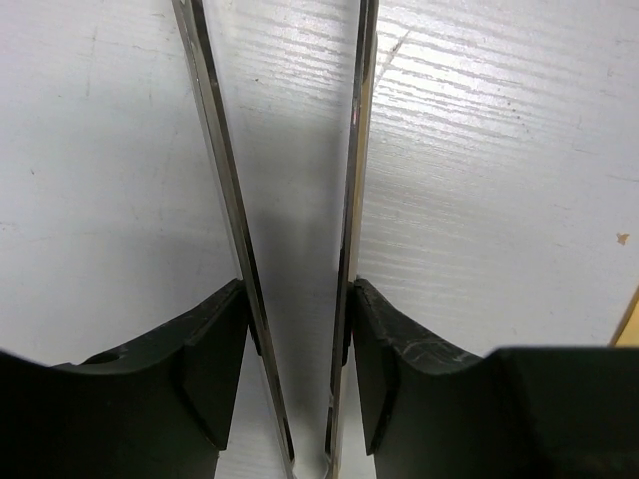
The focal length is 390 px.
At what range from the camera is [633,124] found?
13.5cm

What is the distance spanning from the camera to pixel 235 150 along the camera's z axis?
13.3 centimetres

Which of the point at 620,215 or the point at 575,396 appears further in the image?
the point at 620,215

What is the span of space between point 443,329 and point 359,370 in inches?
1.92

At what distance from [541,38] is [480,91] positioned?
0.024m

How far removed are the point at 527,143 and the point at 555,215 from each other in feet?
0.096

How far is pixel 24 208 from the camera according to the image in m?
0.136

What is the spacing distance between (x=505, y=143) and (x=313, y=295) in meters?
0.087

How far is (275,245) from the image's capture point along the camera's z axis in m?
0.143

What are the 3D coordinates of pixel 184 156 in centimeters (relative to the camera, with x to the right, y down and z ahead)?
(-4.6, -2.8, 13.3)

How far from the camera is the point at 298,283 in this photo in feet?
0.484

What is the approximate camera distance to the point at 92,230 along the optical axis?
13.9cm

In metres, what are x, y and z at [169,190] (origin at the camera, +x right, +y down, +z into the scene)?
(-0.052, -0.017, 0.136)

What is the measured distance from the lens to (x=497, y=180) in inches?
5.46

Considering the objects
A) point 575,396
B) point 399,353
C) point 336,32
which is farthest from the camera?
point 336,32

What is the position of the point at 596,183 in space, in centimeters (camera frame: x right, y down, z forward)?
(9.9, -2.0, 14.0)

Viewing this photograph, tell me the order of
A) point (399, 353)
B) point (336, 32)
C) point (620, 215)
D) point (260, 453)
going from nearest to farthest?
point (399, 353), point (336, 32), point (620, 215), point (260, 453)

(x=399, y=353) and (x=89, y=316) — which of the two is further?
(x=89, y=316)

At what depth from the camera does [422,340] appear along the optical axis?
0.086m

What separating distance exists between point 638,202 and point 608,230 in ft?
0.045

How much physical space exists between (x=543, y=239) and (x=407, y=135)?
6.5 cm

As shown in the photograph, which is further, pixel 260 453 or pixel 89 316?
pixel 260 453

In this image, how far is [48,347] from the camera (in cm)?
15.2
